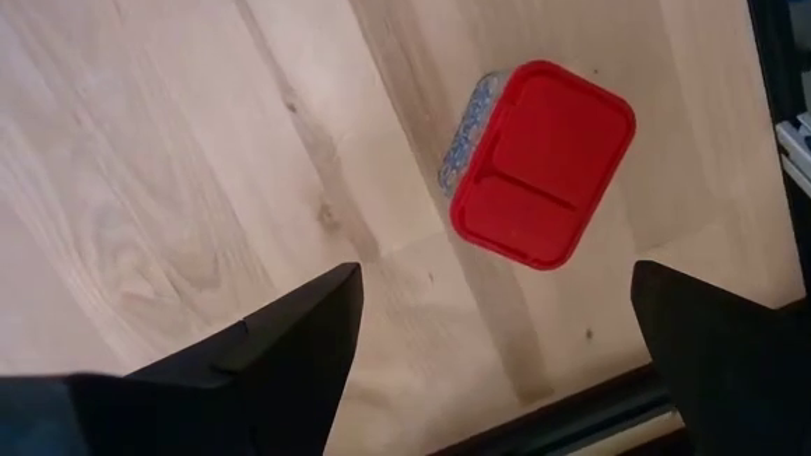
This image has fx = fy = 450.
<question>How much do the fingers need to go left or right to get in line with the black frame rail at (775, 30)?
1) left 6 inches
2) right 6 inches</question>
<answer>2) right 6 inches</answer>
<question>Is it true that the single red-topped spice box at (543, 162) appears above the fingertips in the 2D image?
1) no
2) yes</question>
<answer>2) yes</answer>
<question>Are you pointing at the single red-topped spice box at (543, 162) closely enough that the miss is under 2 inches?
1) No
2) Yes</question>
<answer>2) Yes</answer>
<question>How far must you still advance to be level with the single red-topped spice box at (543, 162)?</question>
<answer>2 inches</answer>
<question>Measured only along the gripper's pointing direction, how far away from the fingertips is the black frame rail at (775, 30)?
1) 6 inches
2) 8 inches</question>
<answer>1) 6 inches</answer>
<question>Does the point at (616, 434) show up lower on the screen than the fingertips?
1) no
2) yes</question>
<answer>2) yes</answer>
